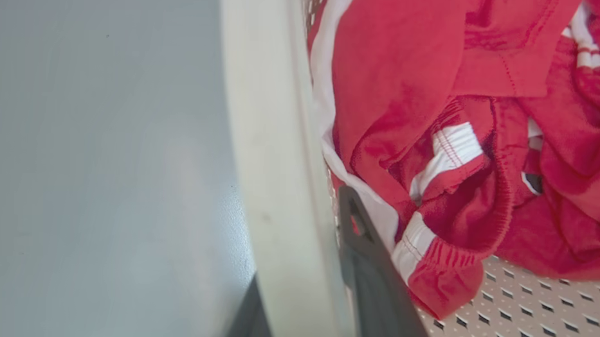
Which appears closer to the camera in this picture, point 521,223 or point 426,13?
point 426,13

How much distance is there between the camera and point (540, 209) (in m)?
0.203

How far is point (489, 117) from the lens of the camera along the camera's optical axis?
6.50 inches

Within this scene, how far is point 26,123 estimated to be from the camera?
0.708 ft

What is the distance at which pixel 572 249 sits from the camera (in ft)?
0.611

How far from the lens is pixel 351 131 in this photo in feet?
0.508

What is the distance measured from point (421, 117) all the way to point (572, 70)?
0.368ft

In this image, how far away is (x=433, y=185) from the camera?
179mm

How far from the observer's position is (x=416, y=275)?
17.9 centimetres

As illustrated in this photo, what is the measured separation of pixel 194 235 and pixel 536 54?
8.94 inches

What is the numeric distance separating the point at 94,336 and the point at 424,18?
0.909 ft

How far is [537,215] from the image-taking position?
0.666ft

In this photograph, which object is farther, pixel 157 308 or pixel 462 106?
pixel 157 308

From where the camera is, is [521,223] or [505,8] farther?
[521,223]

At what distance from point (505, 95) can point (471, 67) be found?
0.025 m

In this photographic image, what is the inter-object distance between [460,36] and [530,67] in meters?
0.050

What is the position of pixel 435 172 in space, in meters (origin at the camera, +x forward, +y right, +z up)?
(0.175, 0.077, -0.003)

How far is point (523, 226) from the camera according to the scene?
0.671 ft

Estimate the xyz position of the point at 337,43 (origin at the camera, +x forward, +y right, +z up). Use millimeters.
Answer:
(143, 17, 56)

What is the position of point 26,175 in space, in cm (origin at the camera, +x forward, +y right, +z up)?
(22.2, -17.8, -0.5)

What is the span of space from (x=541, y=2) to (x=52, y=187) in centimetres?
31.5
